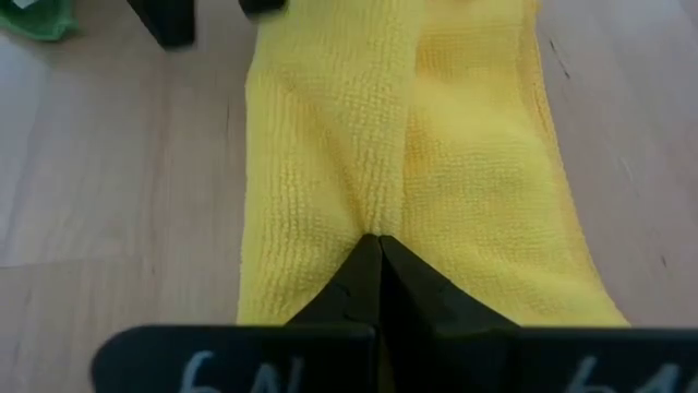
Query: So how far away from us is the spot at 443,107 in this picture?
Result: 122mm
Query: Quick check: how far is the spot at 461,205 from the spot at 155,52?
Result: 118mm
Query: How much distance separates the camera from the spot at 461,205?
Result: 109mm
Query: the depth at the spot at 467,139?
Result: 115mm
Query: ok so the spot at 52,335 and the spot at 288,22, which one is further away from the camera in this shot
Result: the spot at 288,22
Query: How far does the camera sit from the spot at 155,52?
Result: 125mm
